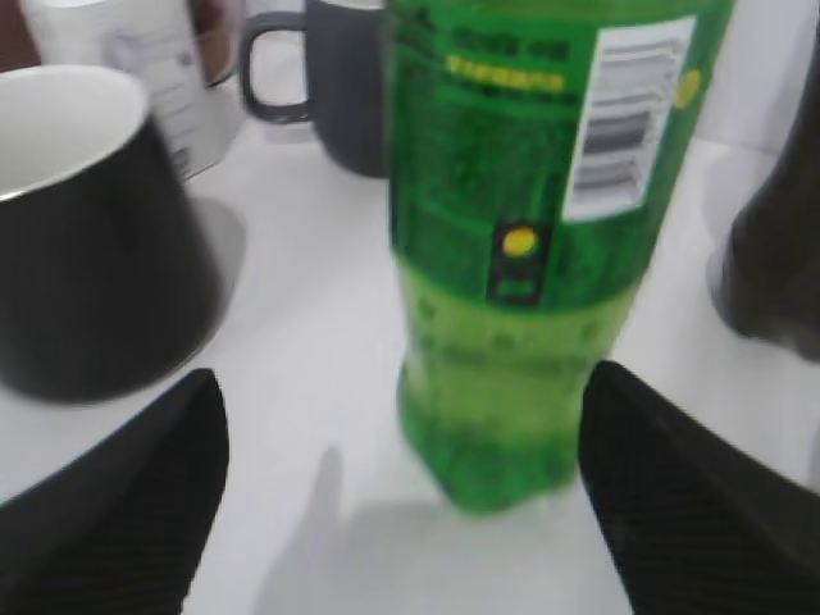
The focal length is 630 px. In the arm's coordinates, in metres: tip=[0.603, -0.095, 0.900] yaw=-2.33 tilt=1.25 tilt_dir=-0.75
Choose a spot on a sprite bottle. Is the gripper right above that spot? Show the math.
Sprite bottle: pixel (537, 229)
Spot straight below the gripper: (411, 565)
Error right in the image ≈ 0.024 m
Error up in the image ≈ 0.016 m
Image right, in the arm's axes = (cos(yaw), sin(yaw)) = (cos(-2.33), sin(-2.33)) = (-0.688, -0.725)
Image up, in the arm's axes = (-sin(yaw), cos(yaw)) = (0.725, -0.688)
Move = error right · image right + error up · image up = 0.024 · (-0.688, -0.725) + 0.016 · (0.725, -0.688) = (-0.005, -0.028) m
Goal = tip + move = (0.603, -0.095) + (-0.005, -0.028) = (0.598, -0.123) m
Length of the move = √((-0.005)² + (-0.028)²) = 0.028 m
Lined up (within 0.02 m)? 0.028 ≥ 0.02, so no
